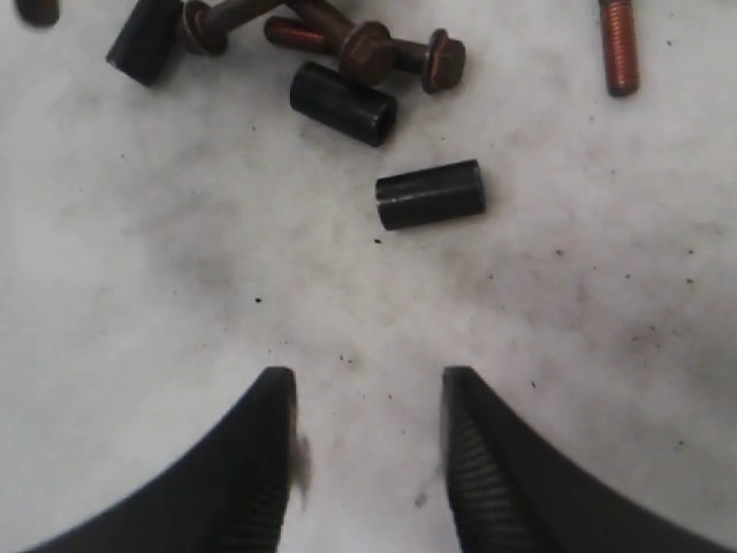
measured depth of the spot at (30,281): 226 mm
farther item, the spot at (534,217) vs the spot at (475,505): The spot at (534,217)
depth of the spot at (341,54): 182 mm
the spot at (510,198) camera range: 186 mm
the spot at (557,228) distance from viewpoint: 182 mm
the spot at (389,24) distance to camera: 200 mm
